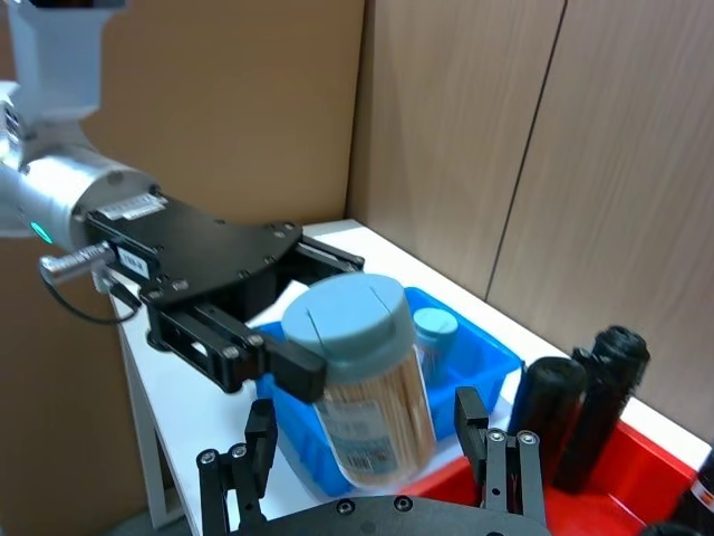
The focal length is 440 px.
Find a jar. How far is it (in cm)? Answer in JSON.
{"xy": [350, 318], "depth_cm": 15.7}
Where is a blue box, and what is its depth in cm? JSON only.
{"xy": [480, 362], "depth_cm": 49.5}
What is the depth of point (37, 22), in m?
0.169
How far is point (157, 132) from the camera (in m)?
0.677
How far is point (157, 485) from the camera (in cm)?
92.8
